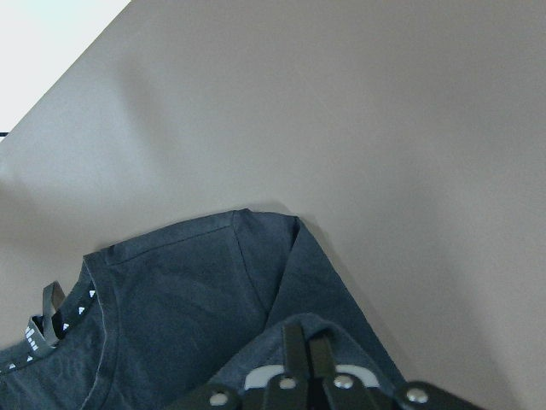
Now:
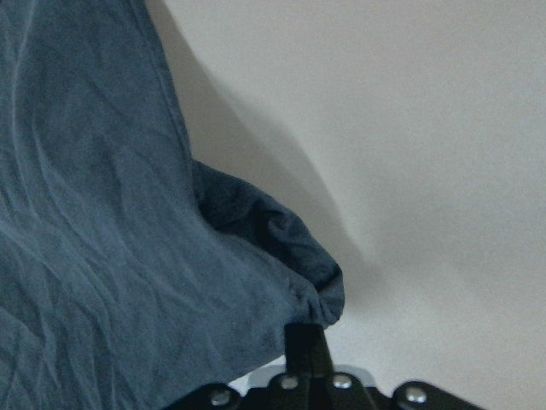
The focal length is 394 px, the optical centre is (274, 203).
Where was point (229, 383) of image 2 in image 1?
out of view
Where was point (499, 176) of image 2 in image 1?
out of view
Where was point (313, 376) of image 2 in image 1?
on the gripper
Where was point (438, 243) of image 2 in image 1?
out of view
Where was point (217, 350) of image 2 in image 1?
out of view
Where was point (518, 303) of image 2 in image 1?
out of view
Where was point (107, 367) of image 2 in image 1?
out of view
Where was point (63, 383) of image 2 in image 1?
out of view
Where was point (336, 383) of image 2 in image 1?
on the gripper
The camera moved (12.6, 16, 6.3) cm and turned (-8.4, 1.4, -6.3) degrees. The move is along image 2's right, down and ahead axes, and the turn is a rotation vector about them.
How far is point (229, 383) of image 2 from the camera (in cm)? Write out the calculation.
In image 1: out of view, so can't triangulate
Estimated depth ≈ 19.4 cm
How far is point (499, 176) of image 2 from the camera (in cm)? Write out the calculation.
In image 1: out of view, so can't triangulate
Estimated depth ≈ 16.2 cm
